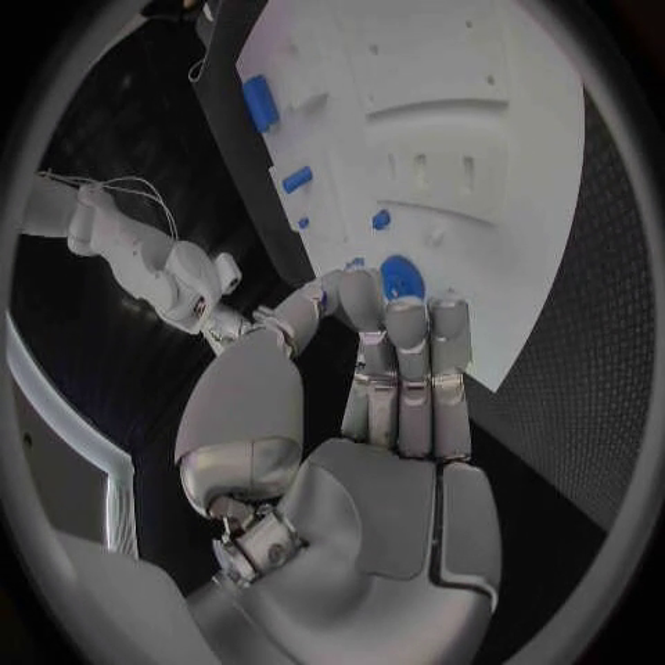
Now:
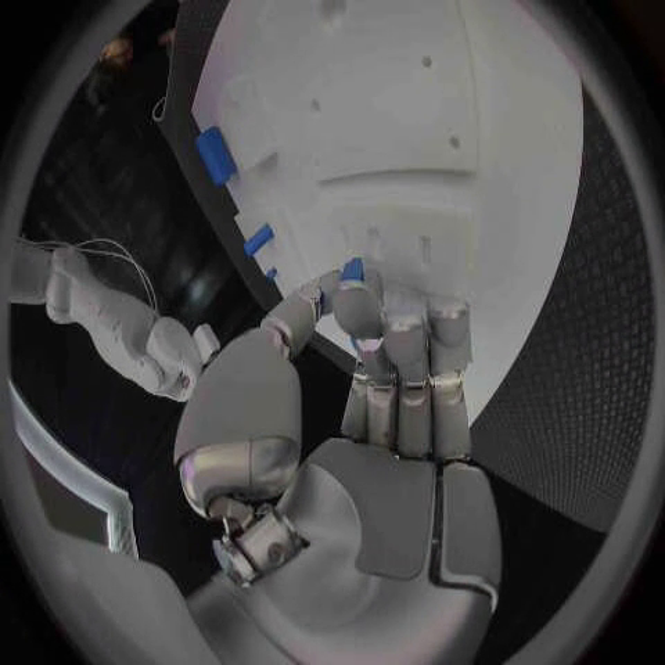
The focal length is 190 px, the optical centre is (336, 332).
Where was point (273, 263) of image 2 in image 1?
[305, 210]
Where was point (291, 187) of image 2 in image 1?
[338, 125]
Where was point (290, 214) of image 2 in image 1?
[332, 152]
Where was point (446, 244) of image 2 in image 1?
[485, 165]
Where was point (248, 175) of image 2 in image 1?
[292, 119]
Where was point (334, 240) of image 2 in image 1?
[377, 173]
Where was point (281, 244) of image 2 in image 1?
[319, 184]
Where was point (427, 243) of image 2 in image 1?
[468, 164]
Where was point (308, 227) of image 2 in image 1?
[350, 165]
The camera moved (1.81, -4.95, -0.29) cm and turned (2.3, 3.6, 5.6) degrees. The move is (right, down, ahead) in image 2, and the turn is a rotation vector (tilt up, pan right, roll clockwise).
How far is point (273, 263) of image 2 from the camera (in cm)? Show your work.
Match in image 1: (305, 210)
Lens distortion: too large to triangulate
Depth ≈ 26.7 cm
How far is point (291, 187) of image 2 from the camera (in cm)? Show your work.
Match in image 1: (338, 125)
Lens distortion: too large to triangulate
Depth ≈ 15.4 cm
